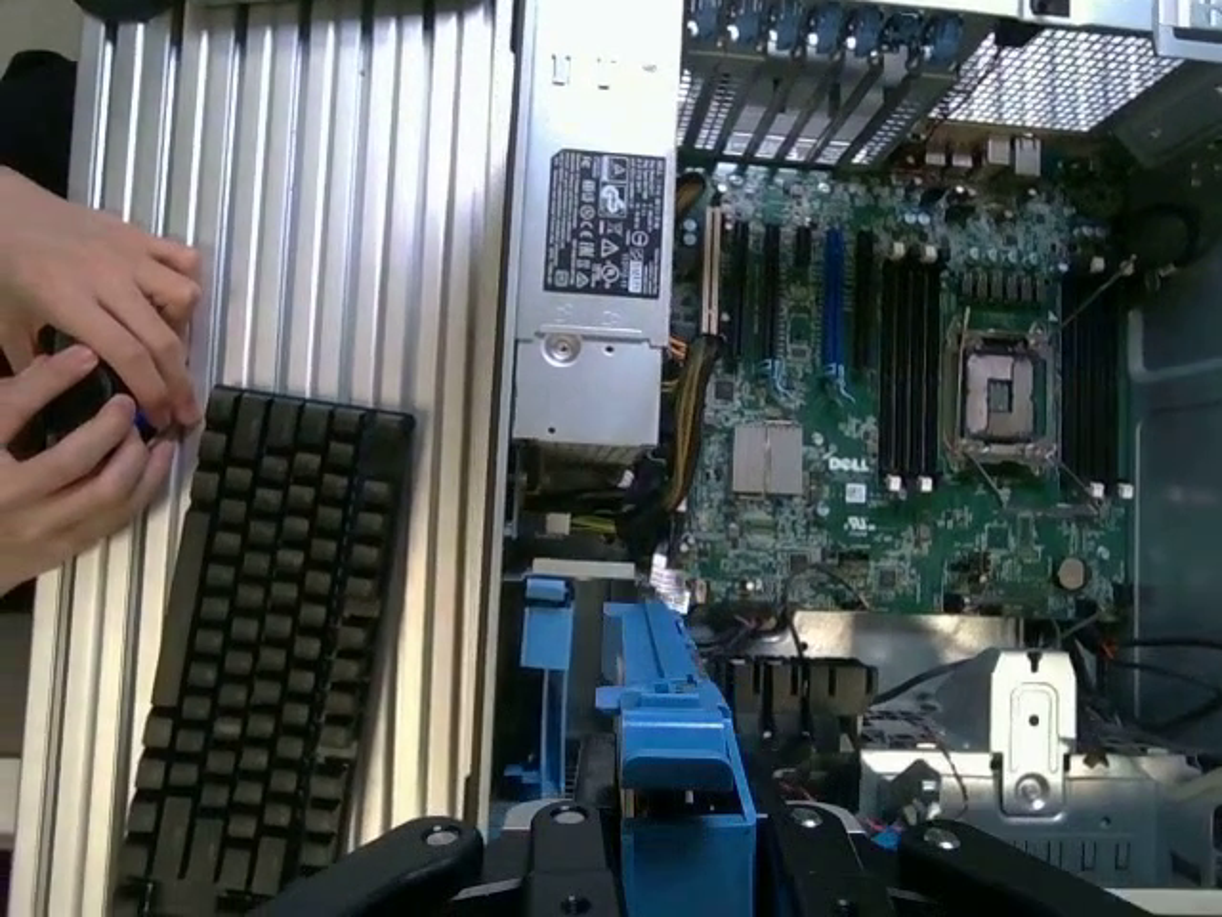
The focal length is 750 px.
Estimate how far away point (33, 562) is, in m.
0.417
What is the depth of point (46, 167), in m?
0.679
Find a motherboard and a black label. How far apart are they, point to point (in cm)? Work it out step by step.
Motherboard: pixel (913, 453), depth: about 48.2 cm
Black label: pixel (608, 195), depth: about 33.0 cm
Difference in the image plane: about 22.5 cm
Depth difference = 48.2 - 33.0 = 15.2 cm
Total distance = sqrt(difference in the image plane^2 + depth difference^2) = sqrt(22.5^2 + 15.2^2) = 27.2 cm
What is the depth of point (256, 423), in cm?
44.8
